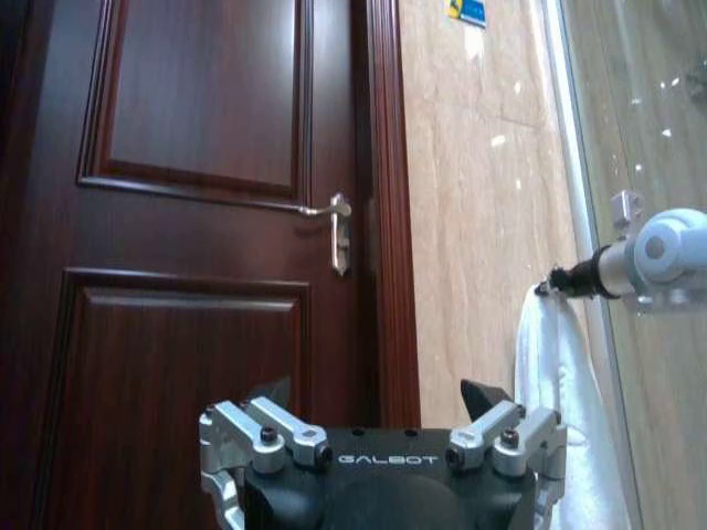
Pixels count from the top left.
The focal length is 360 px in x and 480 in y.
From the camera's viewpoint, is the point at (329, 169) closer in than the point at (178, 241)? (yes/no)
no
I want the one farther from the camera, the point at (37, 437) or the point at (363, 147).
point at (363, 147)
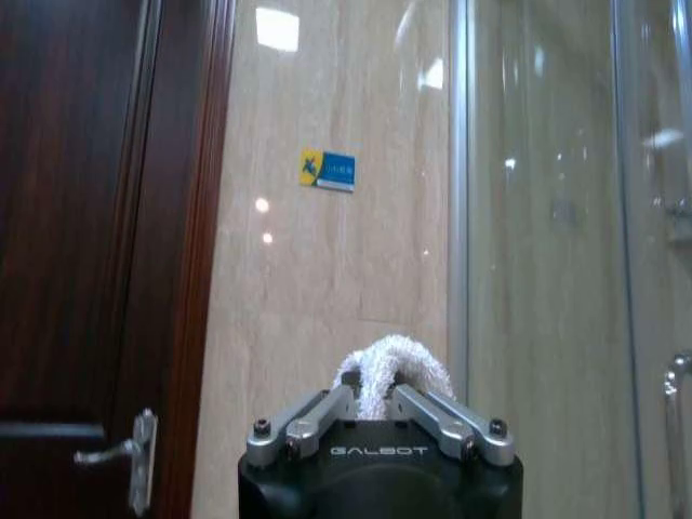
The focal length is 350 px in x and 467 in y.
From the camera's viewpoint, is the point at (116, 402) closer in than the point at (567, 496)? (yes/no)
no
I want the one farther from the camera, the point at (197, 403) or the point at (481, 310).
point at (481, 310)
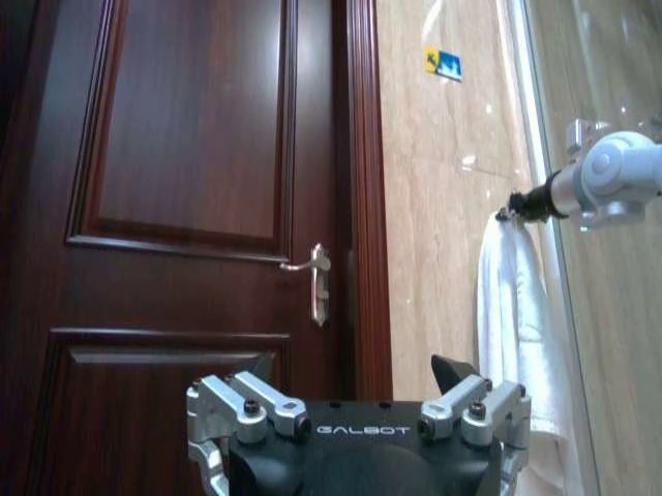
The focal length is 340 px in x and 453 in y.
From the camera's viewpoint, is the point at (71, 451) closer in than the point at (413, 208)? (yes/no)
yes
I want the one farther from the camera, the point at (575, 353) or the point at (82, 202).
point at (575, 353)
